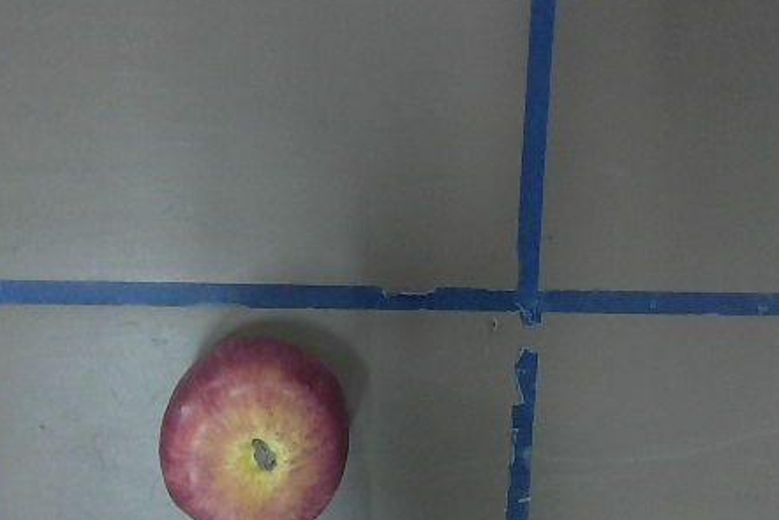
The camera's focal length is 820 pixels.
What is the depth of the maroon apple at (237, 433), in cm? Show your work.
Physical size ~ 6.8 cm
Edges: (164, 415), (343, 460)
Size in pixels = sqrt((343 - 164)**2 + (460 - 415)**2) = 185 px
Distance from the camera = focal length * physical size / size in pixels = 820 * 6.8 / 185 = 30.1 cm
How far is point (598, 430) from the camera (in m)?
0.368
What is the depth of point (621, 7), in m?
0.330
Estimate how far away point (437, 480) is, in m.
0.369
